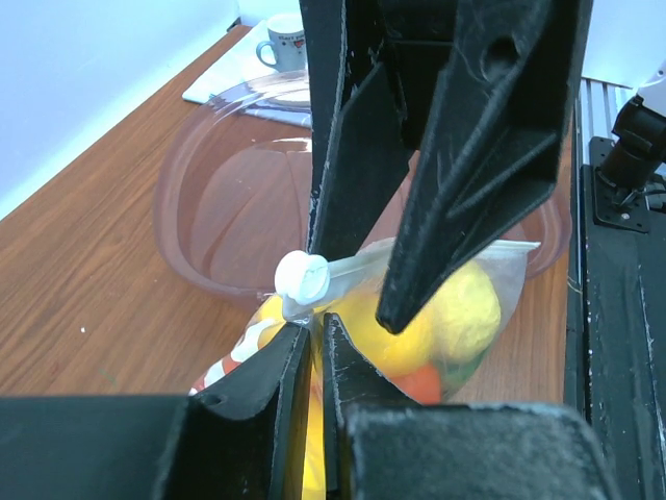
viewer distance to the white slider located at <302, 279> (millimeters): 119
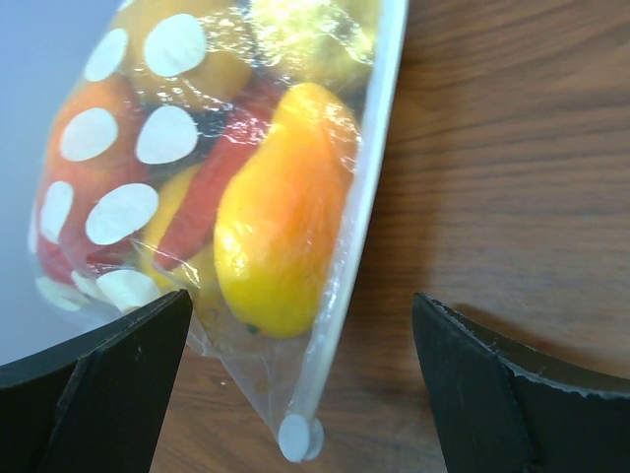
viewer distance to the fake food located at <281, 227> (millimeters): 144
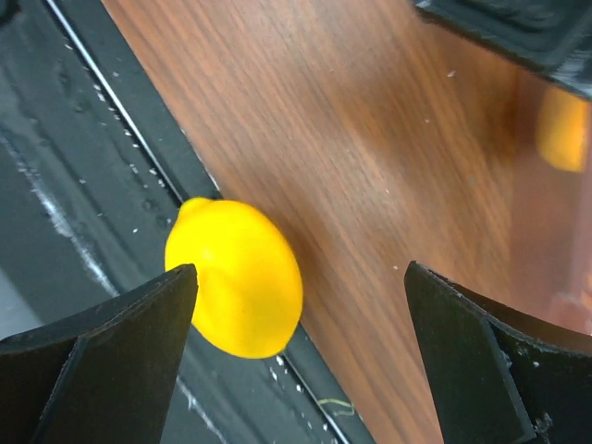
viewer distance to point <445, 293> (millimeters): 108
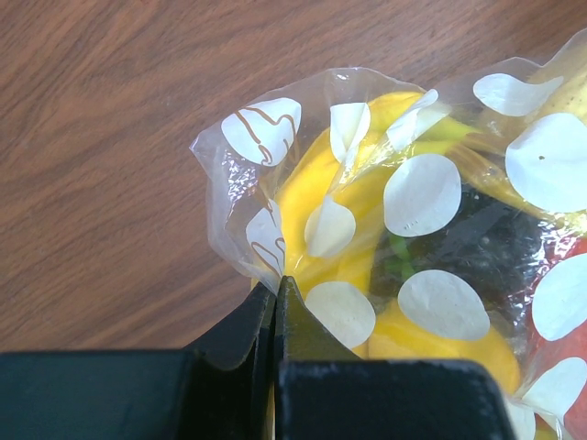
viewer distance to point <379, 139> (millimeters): 161
